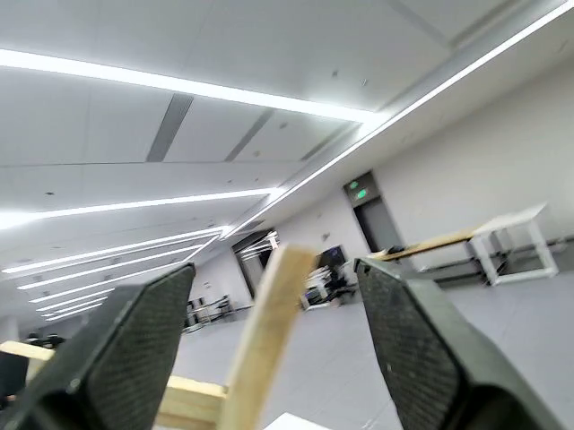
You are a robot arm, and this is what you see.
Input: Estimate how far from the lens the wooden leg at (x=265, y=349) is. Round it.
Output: Close to 0.19 m.
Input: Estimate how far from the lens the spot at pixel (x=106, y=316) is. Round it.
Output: Close to 0.06 m.
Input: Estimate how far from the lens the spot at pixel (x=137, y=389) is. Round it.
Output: Close to 0.06 m.
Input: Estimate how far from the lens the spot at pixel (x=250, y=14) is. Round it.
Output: Close to 1.69 m.
